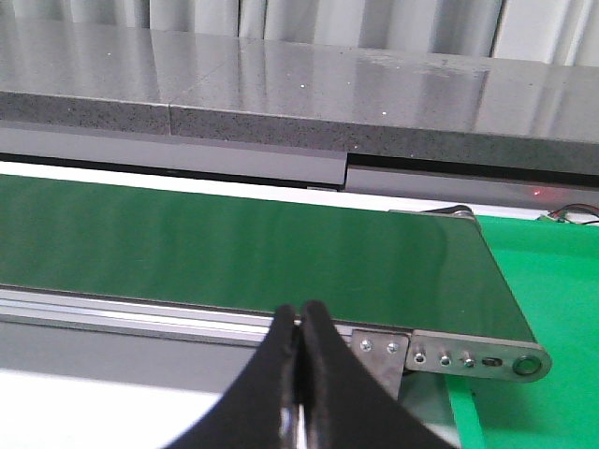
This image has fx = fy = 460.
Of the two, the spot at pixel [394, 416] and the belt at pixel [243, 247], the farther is the belt at pixel [243, 247].
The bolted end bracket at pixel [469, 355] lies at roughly 269 mm from the camera.
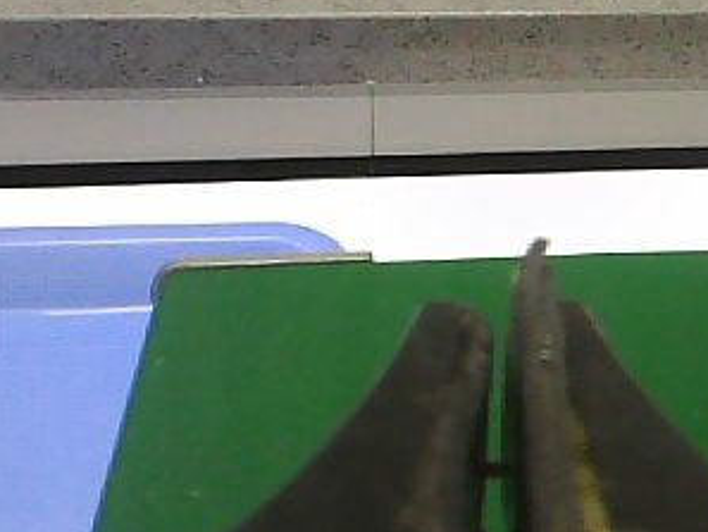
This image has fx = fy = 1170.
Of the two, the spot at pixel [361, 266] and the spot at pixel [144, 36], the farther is the spot at pixel [144, 36].
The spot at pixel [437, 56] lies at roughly 584 mm from the camera.
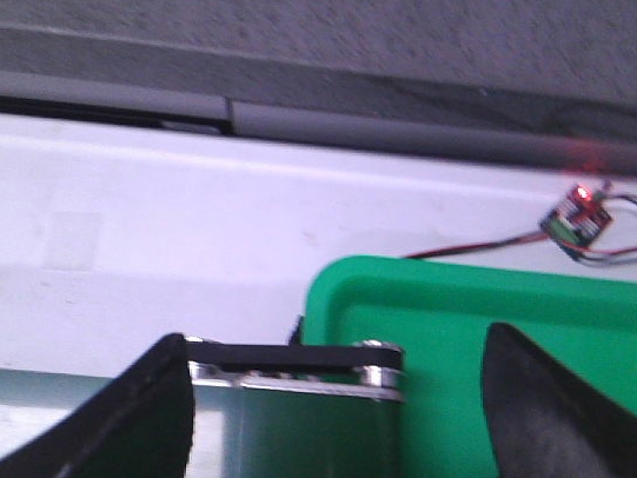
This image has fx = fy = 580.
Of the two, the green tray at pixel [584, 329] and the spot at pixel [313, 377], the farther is the green tray at pixel [584, 329].
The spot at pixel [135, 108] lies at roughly 405 mm from the camera.
